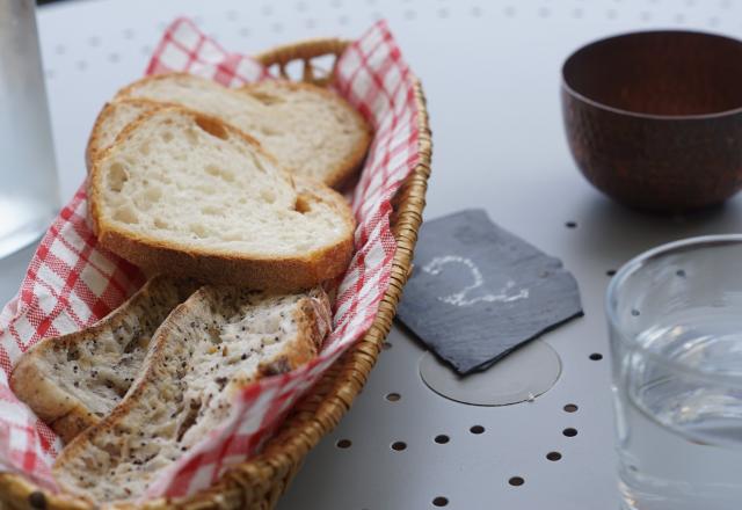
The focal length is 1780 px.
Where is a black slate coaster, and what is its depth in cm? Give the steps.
Location: (484, 291)
Endpoints: (409, 282), (581, 305)
Size in pixels = sqrt((581 - 409)^2 + (305 - 282)^2) = 174 px
True size: about 7.3 cm
Depth = focal length * true size / size in pixels = 1780 * 7.3 / 174 = 74.7 cm
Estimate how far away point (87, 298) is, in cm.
70.6
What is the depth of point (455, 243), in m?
0.796
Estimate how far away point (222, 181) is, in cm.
76.0
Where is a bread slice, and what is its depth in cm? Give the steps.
Location: (190, 384)
Endpoints: (67, 490), (320, 289)
Size in pixels = sqrt((320 - 67)^2 + (490 - 289)^2) = 323 px
True size: about 11.3 cm
Depth = focal length * true size / size in pixels = 1780 * 11.3 / 323 = 62.3 cm
